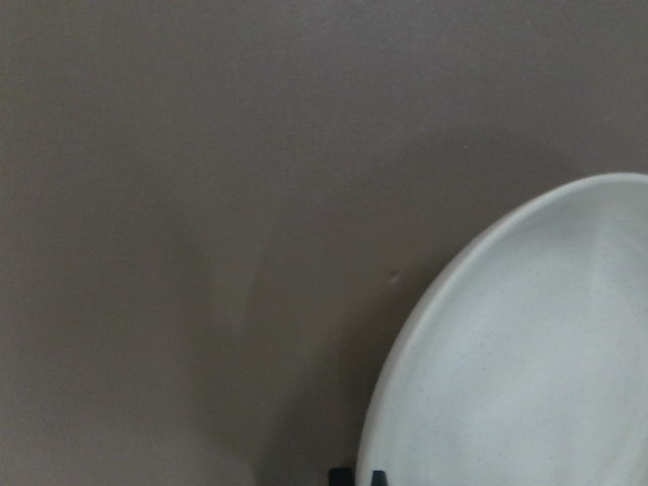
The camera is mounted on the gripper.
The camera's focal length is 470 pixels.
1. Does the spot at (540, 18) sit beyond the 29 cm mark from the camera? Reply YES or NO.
NO
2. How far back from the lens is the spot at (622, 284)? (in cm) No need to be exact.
19 cm
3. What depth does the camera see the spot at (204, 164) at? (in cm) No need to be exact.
14 cm
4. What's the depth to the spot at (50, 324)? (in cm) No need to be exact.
13 cm
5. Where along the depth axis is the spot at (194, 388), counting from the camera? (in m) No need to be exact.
0.14 m
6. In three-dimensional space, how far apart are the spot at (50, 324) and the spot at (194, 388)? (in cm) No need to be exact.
4 cm
